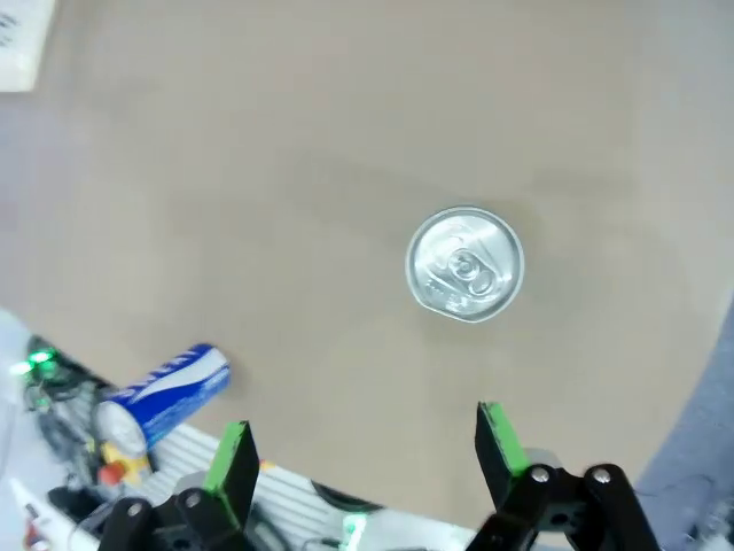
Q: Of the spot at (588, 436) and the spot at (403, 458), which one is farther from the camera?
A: The spot at (403, 458) sits farther back.
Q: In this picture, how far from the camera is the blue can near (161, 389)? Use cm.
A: Roughly 30.3 cm from the viewpoint.
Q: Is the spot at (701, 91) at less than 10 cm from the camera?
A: no
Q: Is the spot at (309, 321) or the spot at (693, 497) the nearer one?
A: That would be the spot at (309, 321).
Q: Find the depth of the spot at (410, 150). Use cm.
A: 30.1 cm.
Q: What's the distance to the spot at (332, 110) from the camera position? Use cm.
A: It's 30.8 cm away.
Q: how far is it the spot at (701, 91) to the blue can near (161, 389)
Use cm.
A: Around 50.4 cm, point to point.
